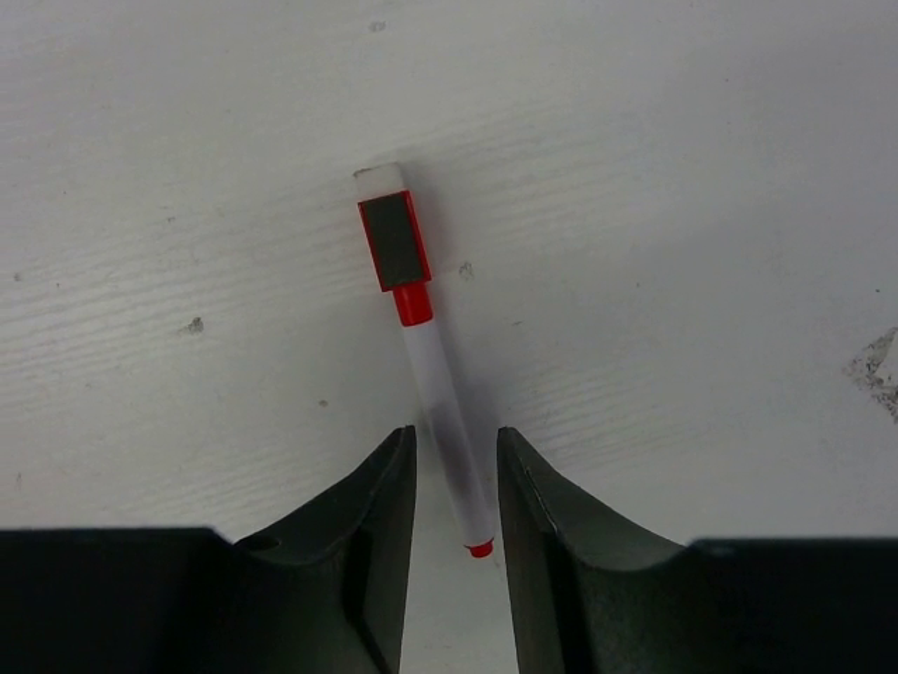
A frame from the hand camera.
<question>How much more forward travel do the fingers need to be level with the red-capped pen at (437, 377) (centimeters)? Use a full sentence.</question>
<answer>Only counting the approach direction, the red-capped pen at (437, 377) is forward of the fingertip plane by 1.1 centimeters.</answer>
